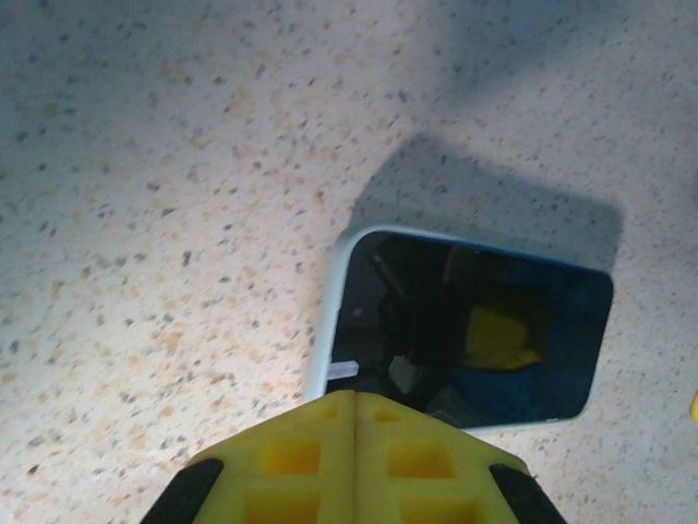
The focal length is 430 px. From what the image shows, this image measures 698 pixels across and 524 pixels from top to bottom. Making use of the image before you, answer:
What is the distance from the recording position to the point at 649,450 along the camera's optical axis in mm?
255

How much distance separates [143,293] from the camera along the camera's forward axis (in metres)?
0.118

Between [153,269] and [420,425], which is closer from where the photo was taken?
[420,425]

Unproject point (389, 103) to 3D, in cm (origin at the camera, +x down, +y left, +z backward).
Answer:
(-5.8, -1.5, -15.6)

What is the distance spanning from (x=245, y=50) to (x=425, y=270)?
0.096 m

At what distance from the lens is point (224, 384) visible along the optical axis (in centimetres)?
13.0

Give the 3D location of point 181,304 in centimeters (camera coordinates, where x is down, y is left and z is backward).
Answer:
(1.2, 4.9, -12.3)

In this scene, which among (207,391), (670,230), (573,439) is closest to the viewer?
(207,391)

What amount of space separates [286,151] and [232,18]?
4.2 cm

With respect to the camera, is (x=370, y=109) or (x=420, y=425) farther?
(x=370, y=109)

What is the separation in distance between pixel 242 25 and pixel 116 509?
0.475 ft

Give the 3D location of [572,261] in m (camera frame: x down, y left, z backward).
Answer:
(0.000, -0.112, -0.212)

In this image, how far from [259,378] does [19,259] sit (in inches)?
2.84

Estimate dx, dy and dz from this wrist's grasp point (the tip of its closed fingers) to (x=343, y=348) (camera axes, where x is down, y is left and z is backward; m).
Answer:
(-0.005, 0.003, -0.051)

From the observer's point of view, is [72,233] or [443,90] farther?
[443,90]

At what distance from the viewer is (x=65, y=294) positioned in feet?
0.359

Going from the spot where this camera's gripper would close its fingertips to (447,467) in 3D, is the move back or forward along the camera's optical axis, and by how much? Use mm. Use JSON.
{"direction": "back", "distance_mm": 26}

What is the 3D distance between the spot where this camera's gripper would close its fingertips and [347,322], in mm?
53

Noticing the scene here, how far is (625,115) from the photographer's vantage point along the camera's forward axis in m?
0.231

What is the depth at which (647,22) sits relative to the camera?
0.238 metres

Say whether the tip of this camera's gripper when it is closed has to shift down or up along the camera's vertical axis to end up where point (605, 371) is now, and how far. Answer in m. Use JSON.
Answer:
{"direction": "down", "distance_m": 0.026}

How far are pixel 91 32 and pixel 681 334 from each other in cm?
34.0

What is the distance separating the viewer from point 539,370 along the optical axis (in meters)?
0.196

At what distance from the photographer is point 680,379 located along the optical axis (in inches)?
10.64

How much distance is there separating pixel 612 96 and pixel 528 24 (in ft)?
0.232

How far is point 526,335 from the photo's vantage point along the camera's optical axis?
0.626 ft

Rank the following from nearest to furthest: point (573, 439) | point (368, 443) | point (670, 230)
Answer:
point (368, 443) → point (573, 439) → point (670, 230)
